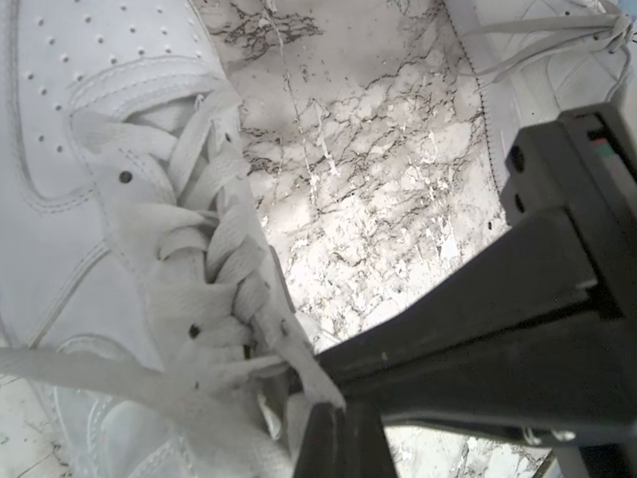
Input: If a person carried the shoe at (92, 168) to the white sneaker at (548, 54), would they be moving it farther from the camera or closer to the camera?
Output: Farther.
Input: Keeping the white sneaker where it is, which way must the shoe be moved to reach it, right or left?
Output: Right.
Input: To reach the shoe, does the gripper need to move down or up in the image?
Output: Up.
Input: To reach the white sneaker, which vertical direction in the picture must the shoe travel?
Output: Up.
